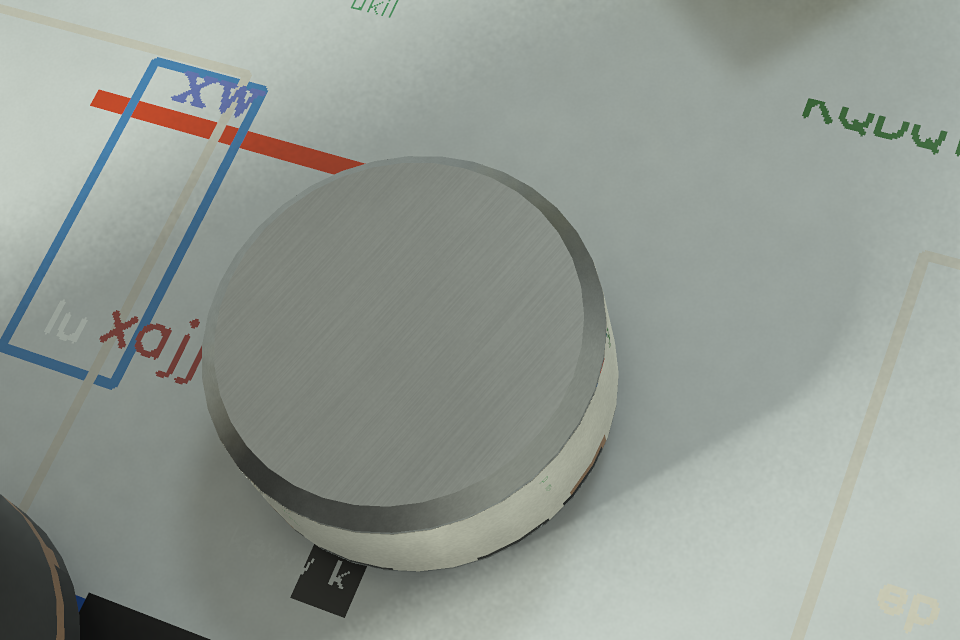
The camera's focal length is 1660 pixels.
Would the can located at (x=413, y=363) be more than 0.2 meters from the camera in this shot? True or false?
true
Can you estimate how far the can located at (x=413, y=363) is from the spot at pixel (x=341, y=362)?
roughly 0.015 meters
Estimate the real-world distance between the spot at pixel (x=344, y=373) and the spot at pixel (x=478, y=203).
roughly 0.046 meters
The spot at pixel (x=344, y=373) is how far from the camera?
roughly 0.335 meters
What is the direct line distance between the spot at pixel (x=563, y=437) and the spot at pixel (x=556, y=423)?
roughly 0.003 meters
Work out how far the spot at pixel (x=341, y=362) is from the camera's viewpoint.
roughly 0.337 meters
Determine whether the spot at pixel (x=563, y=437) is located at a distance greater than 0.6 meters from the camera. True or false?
false
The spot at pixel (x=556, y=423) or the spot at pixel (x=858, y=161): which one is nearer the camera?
the spot at pixel (x=556, y=423)
